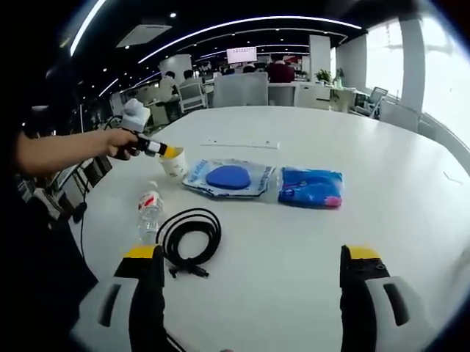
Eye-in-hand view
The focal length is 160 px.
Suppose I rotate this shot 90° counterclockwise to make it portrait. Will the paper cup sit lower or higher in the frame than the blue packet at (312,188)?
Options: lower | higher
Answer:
lower
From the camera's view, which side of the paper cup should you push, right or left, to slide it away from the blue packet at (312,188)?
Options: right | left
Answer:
right
